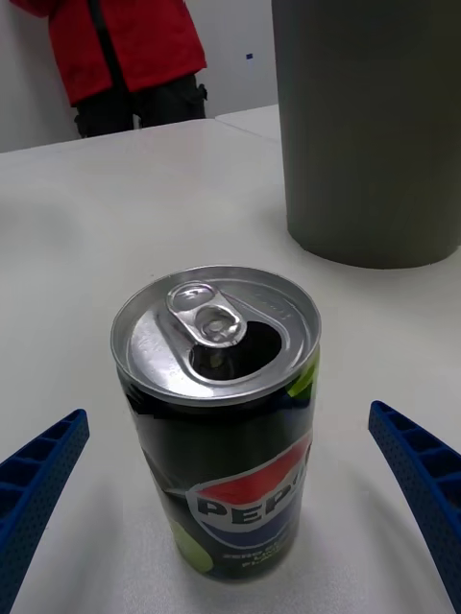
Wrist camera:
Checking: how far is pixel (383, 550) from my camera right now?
The scene depth at pixel (383, 550) is 140 millimetres.
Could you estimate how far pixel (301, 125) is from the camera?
Relative to the camera, pixel (301, 125) sits at a depth of 268 millimetres.
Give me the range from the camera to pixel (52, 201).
From the viewpoint of this photo, pixel (52, 201) is 454 millimetres away.
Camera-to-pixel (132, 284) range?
The range from the camera to pixel (132, 284) is 296 millimetres.
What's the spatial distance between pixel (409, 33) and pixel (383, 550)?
Pixel (383, 550) lies at a distance from pixel (409, 33) of about 247 millimetres.
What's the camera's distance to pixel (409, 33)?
Relative to the camera, pixel (409, 33) sits at a depth of 198 millimetres.
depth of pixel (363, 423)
Pixel (363, 423) sits 185 millimetres from the camera.
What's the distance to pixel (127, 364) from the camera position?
The distance from the camera to pixel (127, 364) is 85 millimetres.
